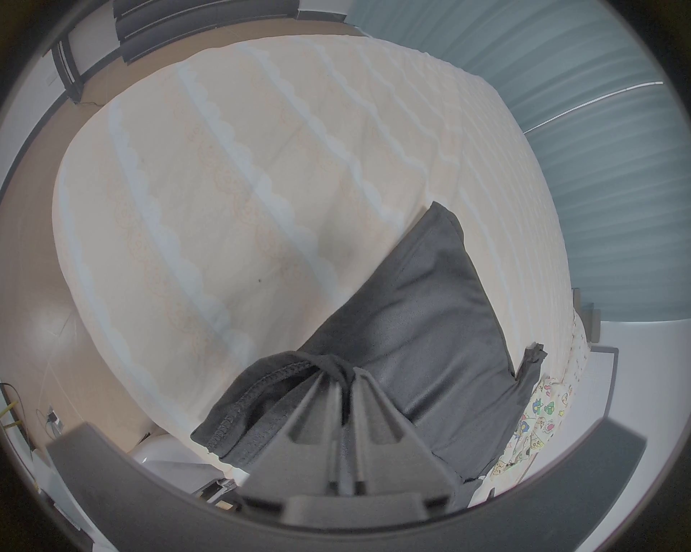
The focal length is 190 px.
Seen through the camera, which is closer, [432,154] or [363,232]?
[363,232]

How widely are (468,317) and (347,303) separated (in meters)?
0.145

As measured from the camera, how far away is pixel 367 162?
0.157 m

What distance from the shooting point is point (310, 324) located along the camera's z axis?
0.128 metres

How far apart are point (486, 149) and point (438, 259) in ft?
1.111

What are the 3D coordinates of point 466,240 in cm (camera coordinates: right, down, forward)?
(15.0, -4.4, 20.2)

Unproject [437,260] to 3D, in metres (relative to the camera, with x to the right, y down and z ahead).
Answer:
(0.082, -0.014, 0.154)

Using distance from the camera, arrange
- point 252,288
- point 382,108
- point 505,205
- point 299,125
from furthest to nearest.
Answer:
point 505,205
point 382,108
point 299,125
point 252,288

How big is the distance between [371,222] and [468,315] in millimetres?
147

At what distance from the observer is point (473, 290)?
183mm

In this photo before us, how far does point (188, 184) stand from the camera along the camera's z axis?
3.92 inches

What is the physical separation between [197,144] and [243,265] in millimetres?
105

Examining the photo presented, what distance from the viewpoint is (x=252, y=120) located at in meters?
0.118

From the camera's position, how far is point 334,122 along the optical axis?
14.8cm

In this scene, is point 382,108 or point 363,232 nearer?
point 363,232

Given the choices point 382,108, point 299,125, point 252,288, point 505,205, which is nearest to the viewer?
point 252,288

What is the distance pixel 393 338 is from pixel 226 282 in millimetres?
126

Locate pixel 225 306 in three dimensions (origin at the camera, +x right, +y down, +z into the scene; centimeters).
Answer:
(-7.6, 1.9, 10.7)

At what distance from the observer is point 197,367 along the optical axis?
9.6 centimetres

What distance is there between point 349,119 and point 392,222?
4.64 inches

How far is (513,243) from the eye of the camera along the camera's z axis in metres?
0.266

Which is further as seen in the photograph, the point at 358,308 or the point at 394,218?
the point at 394,218

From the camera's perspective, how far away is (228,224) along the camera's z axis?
111 mm
